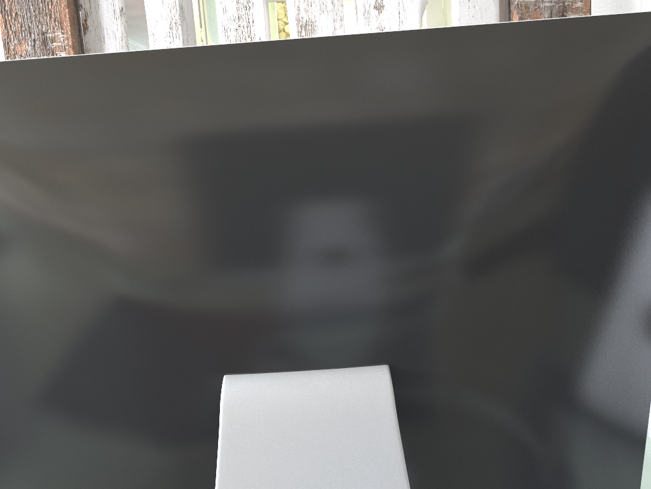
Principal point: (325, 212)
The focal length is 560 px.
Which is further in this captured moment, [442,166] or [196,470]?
[196,470]

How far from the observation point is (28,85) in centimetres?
33

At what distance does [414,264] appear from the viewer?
34cm

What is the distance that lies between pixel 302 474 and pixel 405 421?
0.08 meters

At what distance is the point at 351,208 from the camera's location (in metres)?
0.33

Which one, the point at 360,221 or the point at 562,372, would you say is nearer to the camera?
the point at 360,221

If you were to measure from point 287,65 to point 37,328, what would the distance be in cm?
23

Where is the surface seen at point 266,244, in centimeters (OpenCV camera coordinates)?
(-4, 2, 34)

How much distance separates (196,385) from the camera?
36cm

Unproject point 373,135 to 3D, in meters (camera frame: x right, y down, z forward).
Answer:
(0.03, -0.04, 0.33)

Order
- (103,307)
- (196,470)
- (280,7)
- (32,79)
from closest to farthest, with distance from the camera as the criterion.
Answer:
(32,79)
(103,307)
(196,470)
(280,7)

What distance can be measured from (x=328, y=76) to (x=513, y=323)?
0.63 ft

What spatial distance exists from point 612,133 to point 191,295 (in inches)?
10.5

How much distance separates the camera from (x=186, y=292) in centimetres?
34

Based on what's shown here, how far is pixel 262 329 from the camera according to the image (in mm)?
349

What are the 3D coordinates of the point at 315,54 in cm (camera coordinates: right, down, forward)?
(-1, -9, 32)

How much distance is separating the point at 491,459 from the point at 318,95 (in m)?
0.27

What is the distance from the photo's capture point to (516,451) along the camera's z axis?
386mm

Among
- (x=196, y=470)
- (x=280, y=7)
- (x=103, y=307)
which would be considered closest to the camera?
(x=103, y=307)

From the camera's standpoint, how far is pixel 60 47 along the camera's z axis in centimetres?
141

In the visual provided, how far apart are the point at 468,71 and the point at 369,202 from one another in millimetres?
93

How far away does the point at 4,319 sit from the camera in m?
0.36

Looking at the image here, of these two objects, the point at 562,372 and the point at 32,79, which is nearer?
the point at 32,79
